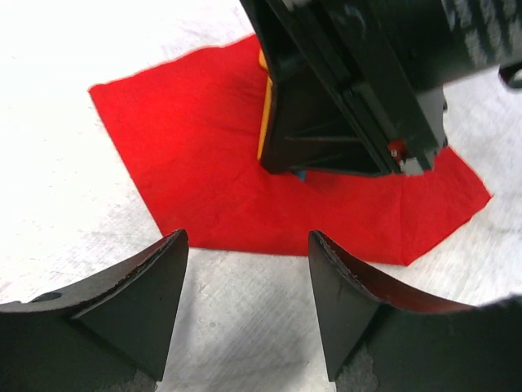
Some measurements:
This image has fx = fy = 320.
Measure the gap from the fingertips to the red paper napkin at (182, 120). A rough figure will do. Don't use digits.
one hundred four millimetres
